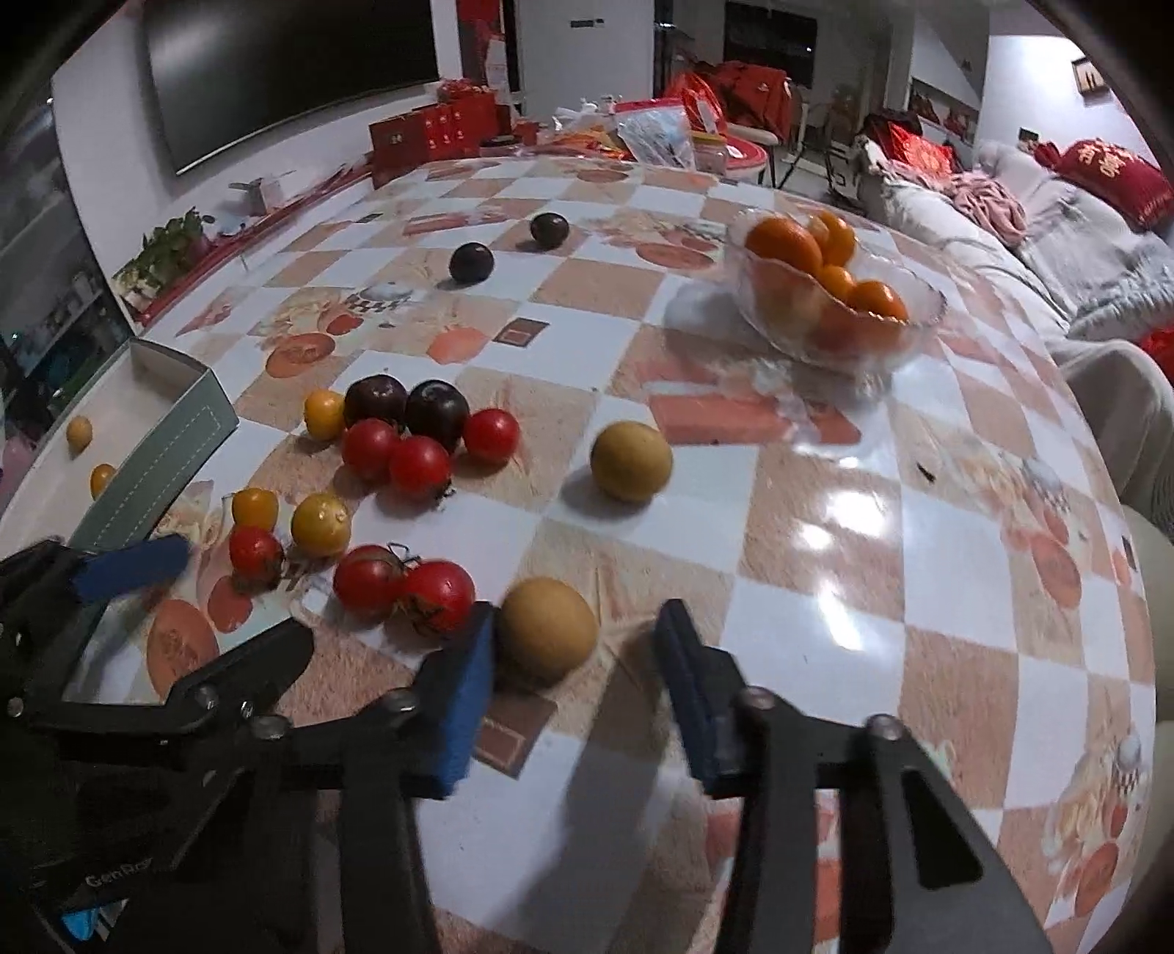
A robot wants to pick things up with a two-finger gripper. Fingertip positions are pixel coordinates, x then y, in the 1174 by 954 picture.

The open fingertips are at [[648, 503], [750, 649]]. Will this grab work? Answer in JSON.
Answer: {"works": false, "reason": "finger_hits_object"}

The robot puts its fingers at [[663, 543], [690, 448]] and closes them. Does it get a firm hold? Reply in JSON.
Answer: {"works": false, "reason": "slips"}

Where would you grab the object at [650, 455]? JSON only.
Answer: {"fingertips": [[580, 414], [698, 545]]}

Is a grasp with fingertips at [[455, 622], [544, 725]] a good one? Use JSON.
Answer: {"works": false, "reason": "slips"}

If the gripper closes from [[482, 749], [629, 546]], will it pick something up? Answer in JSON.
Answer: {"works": true}

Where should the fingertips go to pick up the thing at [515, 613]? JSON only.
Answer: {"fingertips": [[481, 702], [602, 567]]}

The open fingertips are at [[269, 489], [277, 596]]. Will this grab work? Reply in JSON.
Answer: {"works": true}

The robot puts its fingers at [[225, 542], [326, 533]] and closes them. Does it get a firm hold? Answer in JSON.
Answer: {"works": false, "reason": "blocked"}

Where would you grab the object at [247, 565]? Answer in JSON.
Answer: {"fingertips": [[228, 589], [304, 492]]}

